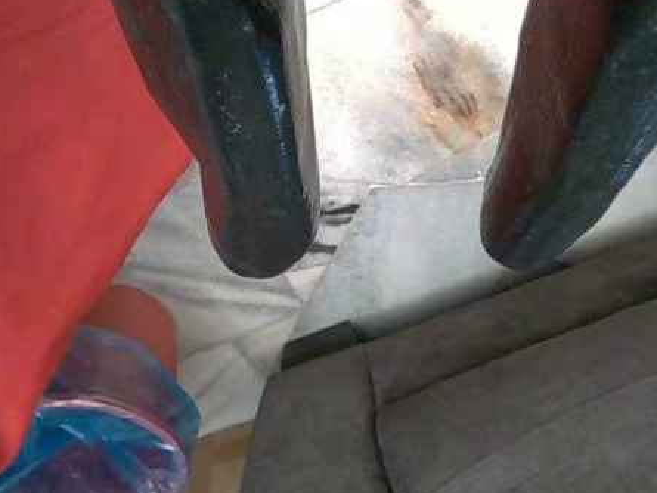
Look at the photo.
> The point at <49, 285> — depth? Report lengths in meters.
around 0.39 meters
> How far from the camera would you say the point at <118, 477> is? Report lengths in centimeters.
around 84 centimeters
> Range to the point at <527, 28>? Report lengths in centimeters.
around 8 centimeters
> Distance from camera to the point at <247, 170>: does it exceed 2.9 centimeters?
yep
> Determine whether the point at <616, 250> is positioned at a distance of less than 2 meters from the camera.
yep
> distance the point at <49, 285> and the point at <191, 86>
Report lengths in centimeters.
around 38 centimeters
